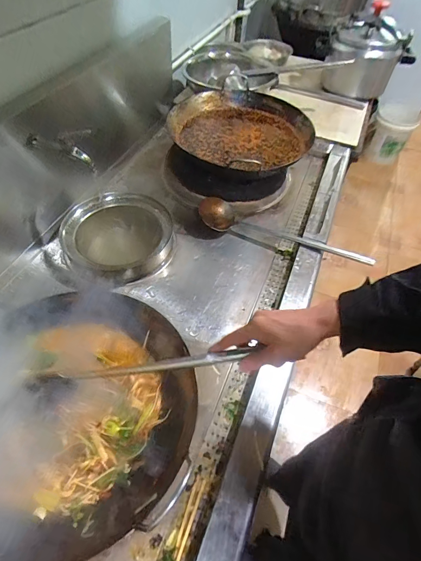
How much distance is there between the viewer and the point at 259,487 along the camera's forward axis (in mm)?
574

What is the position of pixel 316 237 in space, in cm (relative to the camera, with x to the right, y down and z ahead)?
(30.3, -12.4, 93.9)

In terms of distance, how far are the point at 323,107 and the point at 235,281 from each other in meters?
1.05

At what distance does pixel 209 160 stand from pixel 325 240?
1.387 feet

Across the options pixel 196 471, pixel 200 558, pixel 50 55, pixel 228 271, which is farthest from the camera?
pixel 50 55

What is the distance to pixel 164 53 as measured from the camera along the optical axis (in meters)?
1.23

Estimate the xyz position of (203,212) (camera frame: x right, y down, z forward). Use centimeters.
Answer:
(-2.1, -21.1, 100.7)

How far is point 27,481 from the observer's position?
1.659 ft

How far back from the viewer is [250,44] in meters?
1.64

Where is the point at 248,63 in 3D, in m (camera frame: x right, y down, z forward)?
(0.158, -0.902, 1.361)

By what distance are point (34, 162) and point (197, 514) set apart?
0.99 meters

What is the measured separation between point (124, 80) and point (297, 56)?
0.86 meters

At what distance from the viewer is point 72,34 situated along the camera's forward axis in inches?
48.97

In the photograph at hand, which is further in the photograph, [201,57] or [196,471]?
[201,57]

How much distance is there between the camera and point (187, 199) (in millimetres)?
1053

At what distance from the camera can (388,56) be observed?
1.30 m

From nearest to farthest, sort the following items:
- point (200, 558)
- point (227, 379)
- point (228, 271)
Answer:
1. point (200, 558)
2. point (227, 379)
3. point (228, 271)

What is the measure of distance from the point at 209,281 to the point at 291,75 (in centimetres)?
103.4

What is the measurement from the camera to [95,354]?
0.64 m

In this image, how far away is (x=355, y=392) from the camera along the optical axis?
1.41 meters

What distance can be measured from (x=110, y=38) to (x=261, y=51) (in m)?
0.76

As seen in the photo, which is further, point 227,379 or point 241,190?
point 241,190

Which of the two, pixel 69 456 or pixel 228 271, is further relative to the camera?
pixel 228 271
